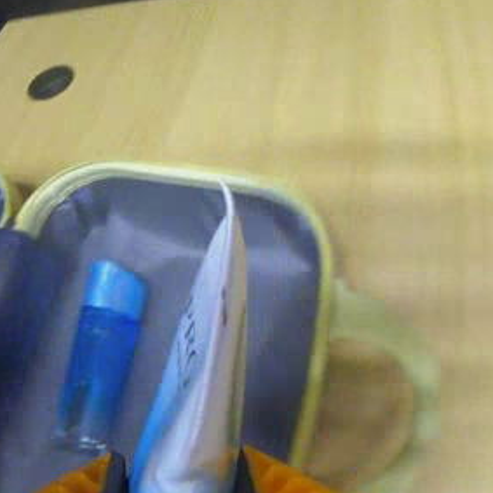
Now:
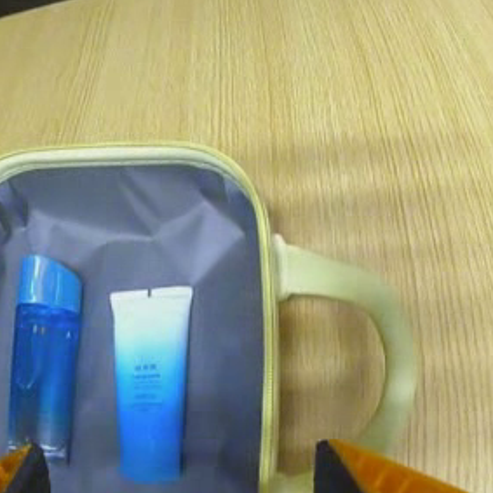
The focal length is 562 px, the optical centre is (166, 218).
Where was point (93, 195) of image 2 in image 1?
[170, 209]
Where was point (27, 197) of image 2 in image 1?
[107, 201]
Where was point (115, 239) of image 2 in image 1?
[185, 254]
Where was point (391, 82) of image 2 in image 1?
[476, 126]
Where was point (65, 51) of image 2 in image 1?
[163, 50]
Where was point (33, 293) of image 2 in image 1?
[99, 297]
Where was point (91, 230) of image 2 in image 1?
[164, 242]
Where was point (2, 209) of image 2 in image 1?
[83, 210]
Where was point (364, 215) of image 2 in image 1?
[426, 260]
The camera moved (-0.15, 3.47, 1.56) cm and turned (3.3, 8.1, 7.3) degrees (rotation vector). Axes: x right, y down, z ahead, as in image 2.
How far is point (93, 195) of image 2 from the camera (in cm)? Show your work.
In image 1: (170, 209)
Lens distortion: small
Corrected for the turn = (170, 209) rotated by (-3.3, -8.1, -7.3) degrees = (91, 246)
Disparity in y = 246 - 195 = 51 px
Pixels from centre = 246 - 218 = 28 px
Depth = (focal length * move down - pixels from centre * move ahead) / disparity = (562 * 3.47 - 28 * 1.56) / 51 = (1950.14 - 43.68) / 51 = 1906.46 / 51 = 37.4 cm
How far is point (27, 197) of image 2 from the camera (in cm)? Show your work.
In image 1: (107, 201)
Lens distortion: small
Corrected for the turn = (107, 201) rotated by (-3.3, -8.1, -7.3) degrees = (25, 246)
Disparity in y = 246 - 197 = 49 px
Pixels from centre = 246 - 218 = 28 px
Depth = (focal length * move down - pixels from centre * move ahead) / disparity = (562 * 3.47 - 28 * 1.56) / 49 = (1950.14 - 43.68) / 49 = 1906.46 / 49 = 38.9 cm
